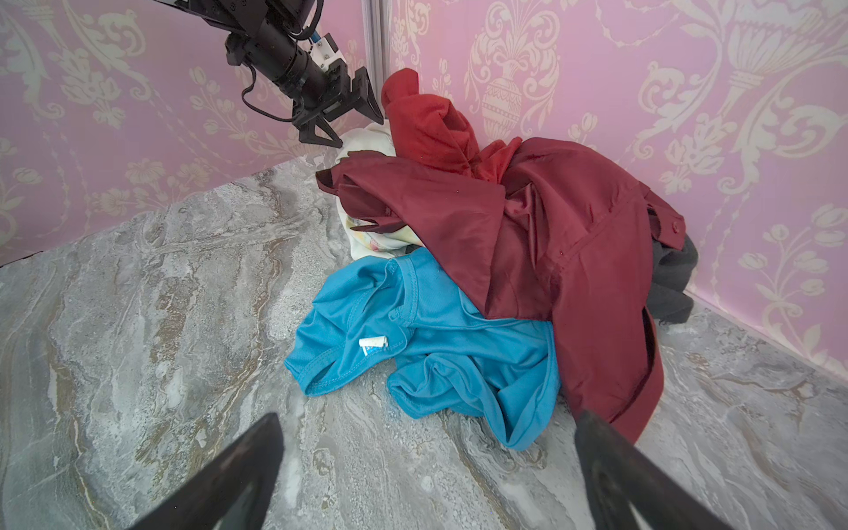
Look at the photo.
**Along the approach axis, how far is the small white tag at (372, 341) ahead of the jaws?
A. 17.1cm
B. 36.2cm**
A.

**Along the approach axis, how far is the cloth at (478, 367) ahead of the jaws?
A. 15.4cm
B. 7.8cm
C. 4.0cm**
A.

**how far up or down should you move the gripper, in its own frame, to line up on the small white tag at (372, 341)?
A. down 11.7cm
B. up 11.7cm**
A.

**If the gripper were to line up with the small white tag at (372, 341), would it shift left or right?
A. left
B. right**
A.

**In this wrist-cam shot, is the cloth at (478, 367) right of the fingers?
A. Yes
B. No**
A.

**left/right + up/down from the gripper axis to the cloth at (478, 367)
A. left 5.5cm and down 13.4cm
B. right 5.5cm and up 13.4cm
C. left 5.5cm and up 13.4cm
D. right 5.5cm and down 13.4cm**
D.

